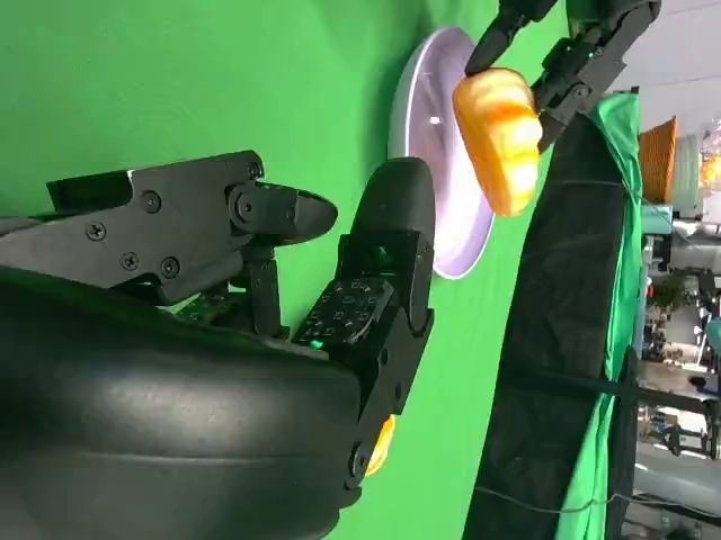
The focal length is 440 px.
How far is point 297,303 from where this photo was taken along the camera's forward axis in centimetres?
25.6

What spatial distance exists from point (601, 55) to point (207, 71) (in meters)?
0.260

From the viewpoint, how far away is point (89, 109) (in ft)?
0.514

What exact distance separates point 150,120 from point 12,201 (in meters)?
0.058

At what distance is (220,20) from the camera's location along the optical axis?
0.194 meters

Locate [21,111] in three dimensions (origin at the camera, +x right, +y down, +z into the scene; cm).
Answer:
(-10.9, -5.3, 14.1)

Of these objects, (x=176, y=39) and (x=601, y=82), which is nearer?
(x=176, y=39)

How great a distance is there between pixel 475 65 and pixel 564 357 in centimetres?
84.5

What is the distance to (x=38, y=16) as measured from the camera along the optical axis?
5.57 inches

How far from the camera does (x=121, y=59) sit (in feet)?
0.532

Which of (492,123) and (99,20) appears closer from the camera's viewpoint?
(99,20)

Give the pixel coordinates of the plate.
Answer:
(423, 124)

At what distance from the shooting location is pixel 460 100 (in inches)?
11.70

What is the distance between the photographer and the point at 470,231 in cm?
41.1

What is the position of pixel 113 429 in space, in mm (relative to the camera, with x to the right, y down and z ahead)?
(-26, 17, 47)

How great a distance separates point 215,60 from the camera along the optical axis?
19.4cm

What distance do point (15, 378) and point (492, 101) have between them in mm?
303
